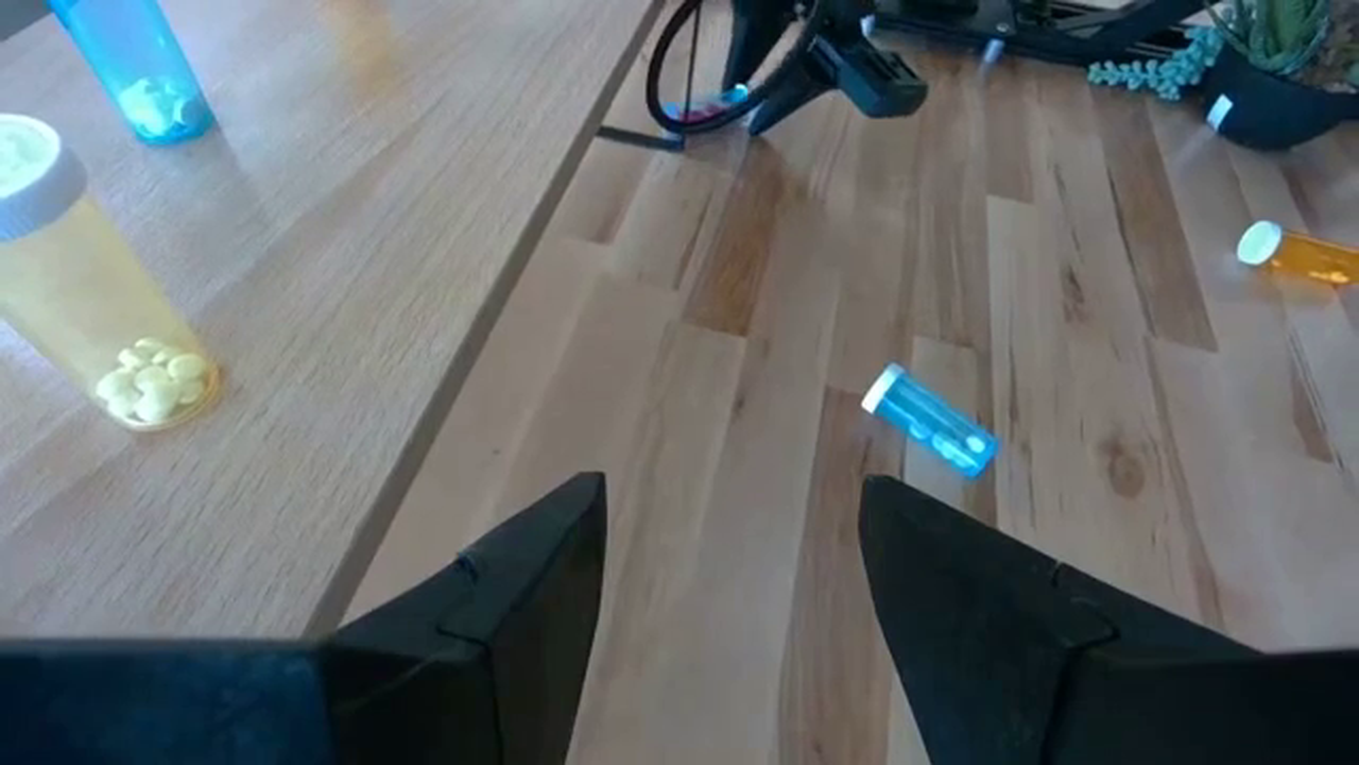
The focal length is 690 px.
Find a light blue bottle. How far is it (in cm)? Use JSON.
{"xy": [139, 64], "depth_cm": 18.9}
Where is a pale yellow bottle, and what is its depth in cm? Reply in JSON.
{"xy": [81, 300], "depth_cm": 12.1}
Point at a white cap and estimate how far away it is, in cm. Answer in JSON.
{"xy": [39, 166], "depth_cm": 10.7}
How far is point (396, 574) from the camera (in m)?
0.280
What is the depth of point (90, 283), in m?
0.120
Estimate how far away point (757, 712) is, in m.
0.259
